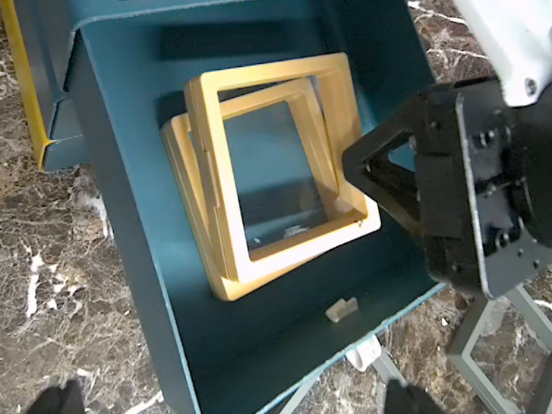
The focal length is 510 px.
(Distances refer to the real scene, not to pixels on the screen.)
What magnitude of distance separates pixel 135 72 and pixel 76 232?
0.17 m

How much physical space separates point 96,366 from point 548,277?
0.48 meters

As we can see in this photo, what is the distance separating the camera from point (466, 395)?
51.7cm

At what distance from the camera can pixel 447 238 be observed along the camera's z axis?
6.72 inches

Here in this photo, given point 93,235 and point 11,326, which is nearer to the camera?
point 11,326

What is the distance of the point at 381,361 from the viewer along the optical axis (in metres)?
0.48

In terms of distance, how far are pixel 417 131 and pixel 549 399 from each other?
18.36 inches

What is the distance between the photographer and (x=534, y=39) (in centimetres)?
16.7

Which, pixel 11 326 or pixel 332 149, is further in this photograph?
pixel 11 326

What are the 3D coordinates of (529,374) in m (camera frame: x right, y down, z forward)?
(0.250, 0.150, 0.557)

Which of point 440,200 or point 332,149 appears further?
point 332,149

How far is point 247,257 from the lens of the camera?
24.6 centimetres

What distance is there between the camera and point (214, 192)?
9.42 inches

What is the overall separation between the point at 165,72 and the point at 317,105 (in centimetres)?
8.4

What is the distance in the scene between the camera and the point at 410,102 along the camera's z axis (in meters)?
0.17

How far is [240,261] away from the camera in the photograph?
0.24 metres

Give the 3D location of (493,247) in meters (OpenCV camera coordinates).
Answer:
(0.066, 0.010, 0.166)

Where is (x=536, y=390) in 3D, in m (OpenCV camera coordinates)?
(0.255, 0.164, 0.557)

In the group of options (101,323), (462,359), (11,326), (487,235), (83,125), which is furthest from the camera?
(462,359)

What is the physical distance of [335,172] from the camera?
0.28m

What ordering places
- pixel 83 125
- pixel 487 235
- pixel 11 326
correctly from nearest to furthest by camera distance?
pixel 487 235 → pixel 83 125 → pixel 11 326

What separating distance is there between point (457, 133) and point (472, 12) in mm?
43

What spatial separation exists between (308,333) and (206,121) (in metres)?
0.11
